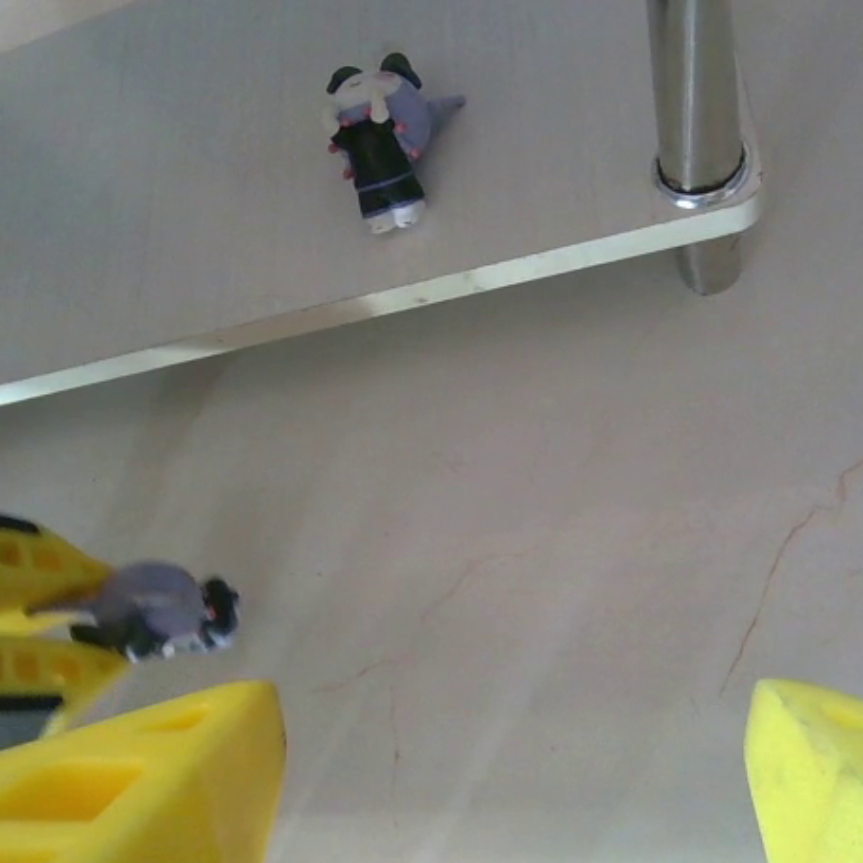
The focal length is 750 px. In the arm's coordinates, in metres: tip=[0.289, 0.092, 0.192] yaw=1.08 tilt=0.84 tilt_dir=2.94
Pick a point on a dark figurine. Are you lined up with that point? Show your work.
Dark figurine: at (380, 120)
Where the gripper would land, going straight down: (668, 710)
Error right in the picture ≈ -0.072 m
Error up in the picture ≈ 0.184 m
Picture right, in the arm's axes = (cos(yaw), sin(yaw)) = (cos(1.08), sin(1.08)) = (0.471, 0.882)
Picture up, in the arm's axes = (-sin(yaw), cos(yaw)) = (-0.882, 0.471)
Move = error right × picture right + error up × picture up = -0.072 × (0.471, 0.882) + 0.184 × (-0.882, 0.471) = (-0.196, 0.023) m
New position = tip + move = (0.289, 0.092) + (-0.196, 0.023) = (0.093, 0.115) m
Length of the move = √((-0.196)² + 0.023²) = 0.197 m
Lined up (within 0.02 m)? 0.197 ≥ 0.02, so no
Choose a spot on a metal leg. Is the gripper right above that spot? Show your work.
Metal leg: at (700, 158)
Where the gripper would land, going straight down: (668, 710)
Error right in the picture ≈ 0.027 m
Error up in the picture ≈ 0.159 m
Picture right, in the arm's axes = (cos(yaw), sin(yaw)) = (cos(1.08), sin(1.08)) = (0.471, 0.882)
Picture up, in the arm's axes = (-sin(yaw), cos(yaw)) = (-0.882, 0.471)
Move = error right × picture right + error up × picture up = 0.027 × (0.471, 0.882) + 0.159 × (-0.882, 0.471) = (-0.128, 0.099) m
New position = tip + move = (0.289, 0.092) + (-0.128, 0.099) = (0.161, 0.191) m
Length of the move = √((-0.128)² + 0.099²) = 0.162 m
Lined up (within 0.02 m)? 0.162 ≥ 0.02, so no
